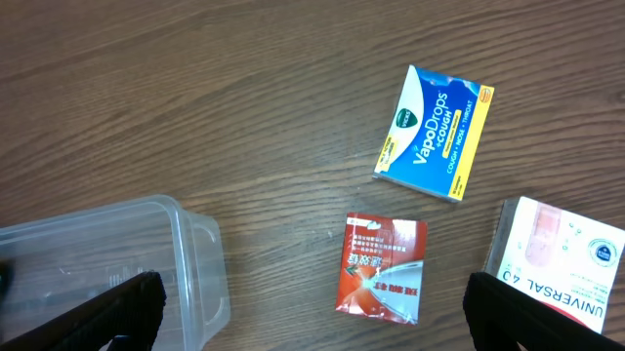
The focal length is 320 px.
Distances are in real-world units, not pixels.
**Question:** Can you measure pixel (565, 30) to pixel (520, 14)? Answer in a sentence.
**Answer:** Measured in 3D, the distance from pixel (565, 30) to pixel (520, 14) is 0.046 m.

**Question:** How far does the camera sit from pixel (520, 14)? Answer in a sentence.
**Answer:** The camera depth at pixel (520, 14) is 0.331 m.

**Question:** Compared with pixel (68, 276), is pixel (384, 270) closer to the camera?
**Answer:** Yes

